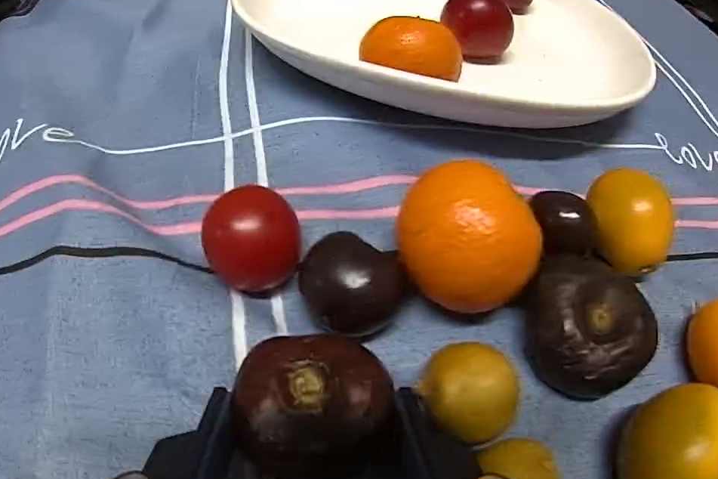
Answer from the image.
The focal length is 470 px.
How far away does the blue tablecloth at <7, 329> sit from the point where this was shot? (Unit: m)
0.138 m
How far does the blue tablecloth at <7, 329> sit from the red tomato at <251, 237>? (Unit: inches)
3.7 in
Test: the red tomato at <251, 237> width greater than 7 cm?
no
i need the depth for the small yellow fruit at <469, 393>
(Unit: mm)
108 mm
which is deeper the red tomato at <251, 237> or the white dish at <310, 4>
the white dish
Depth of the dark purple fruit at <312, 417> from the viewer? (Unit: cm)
10.5 cm
